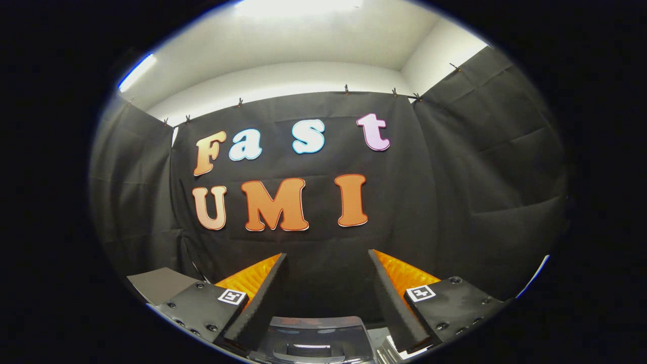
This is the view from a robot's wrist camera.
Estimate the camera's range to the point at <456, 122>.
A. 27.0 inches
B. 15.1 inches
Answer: A
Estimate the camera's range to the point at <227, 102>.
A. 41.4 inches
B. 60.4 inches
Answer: A
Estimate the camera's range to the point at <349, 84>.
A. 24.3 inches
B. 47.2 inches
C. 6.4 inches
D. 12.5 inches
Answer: B
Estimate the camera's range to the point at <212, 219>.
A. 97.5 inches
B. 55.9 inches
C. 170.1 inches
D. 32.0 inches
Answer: D
